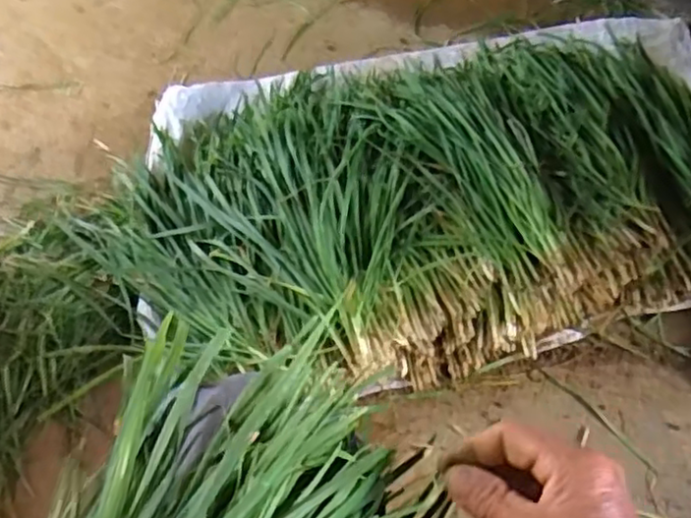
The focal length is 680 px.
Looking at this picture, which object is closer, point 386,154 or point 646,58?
point 386,154

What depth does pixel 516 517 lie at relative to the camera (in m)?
0.308

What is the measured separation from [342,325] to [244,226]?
19.3 centimetres

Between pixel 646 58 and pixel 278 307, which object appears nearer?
pixel 278 307

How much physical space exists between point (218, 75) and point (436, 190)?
1.577ft

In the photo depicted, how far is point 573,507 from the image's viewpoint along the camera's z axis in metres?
0.292

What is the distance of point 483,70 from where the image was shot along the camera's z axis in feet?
3.287

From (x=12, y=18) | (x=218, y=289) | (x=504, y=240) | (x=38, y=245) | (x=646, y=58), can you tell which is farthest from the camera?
(x=12, y=18)

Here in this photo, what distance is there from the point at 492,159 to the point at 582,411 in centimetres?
31.6

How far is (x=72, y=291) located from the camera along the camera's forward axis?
0.888 meters

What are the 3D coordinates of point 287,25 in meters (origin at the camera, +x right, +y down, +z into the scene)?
(-0.093, -0.384, 1.138)

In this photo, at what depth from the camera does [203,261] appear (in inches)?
33.24

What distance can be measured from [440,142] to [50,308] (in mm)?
524

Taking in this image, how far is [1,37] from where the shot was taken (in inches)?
45.92

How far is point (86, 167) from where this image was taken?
39.97 inches

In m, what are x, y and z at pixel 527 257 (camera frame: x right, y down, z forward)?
(0.205, -0.002, 0.755)

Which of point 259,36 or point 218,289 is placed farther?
point 259,36

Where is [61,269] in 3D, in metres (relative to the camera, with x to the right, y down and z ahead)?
(-0.361, 0.014, 0.905)

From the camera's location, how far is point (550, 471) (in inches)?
12.12

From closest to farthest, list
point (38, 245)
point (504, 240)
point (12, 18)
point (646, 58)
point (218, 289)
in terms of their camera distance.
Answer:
1. point (504, 240)
2. point (218, 289)
3. point (38, 245)
4. point (646, 58)
5. point (12, 18)

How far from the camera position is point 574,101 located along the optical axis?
2.921ft

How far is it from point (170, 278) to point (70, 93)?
1.400 ft

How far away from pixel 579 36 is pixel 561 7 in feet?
0.357
